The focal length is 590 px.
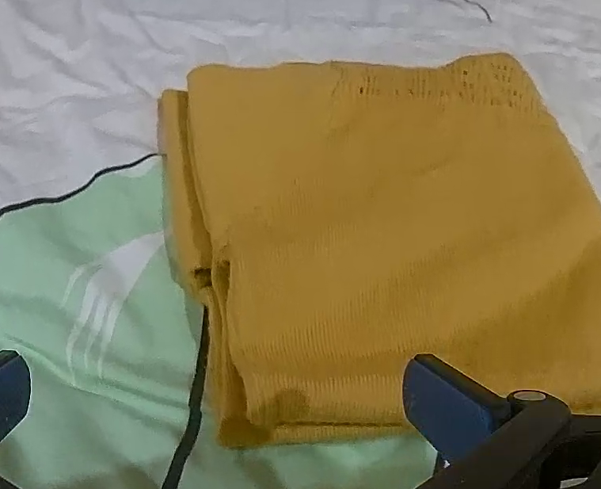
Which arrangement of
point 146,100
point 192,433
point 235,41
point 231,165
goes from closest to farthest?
point 192,433
point 231,165
point 146,100
point 235,41

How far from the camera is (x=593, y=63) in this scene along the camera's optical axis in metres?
0.42

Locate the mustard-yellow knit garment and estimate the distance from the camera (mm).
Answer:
(392, 242), 269 mm

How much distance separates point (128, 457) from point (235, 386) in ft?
0.16

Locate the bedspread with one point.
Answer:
(4, 44)

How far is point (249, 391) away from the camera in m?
0.21

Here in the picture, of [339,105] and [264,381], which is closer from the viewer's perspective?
[264,381]

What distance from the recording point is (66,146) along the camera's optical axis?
0.30m

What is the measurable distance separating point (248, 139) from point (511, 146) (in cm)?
13.9

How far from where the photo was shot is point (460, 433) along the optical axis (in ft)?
0.37

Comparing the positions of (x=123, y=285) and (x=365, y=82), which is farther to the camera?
(x=365, y=82)

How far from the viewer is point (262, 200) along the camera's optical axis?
27.8 cm

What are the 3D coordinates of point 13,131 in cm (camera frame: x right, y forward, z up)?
(-16.4, 30.7, 6.5)

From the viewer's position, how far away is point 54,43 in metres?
0.38

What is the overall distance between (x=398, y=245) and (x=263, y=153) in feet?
0.27

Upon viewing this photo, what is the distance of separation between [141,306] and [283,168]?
97mm

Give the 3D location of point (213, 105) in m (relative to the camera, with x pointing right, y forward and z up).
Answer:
(-0.046, 0.310, 0.075)

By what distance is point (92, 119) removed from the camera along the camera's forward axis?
1.062 ft

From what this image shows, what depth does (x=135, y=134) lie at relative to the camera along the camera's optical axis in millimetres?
317
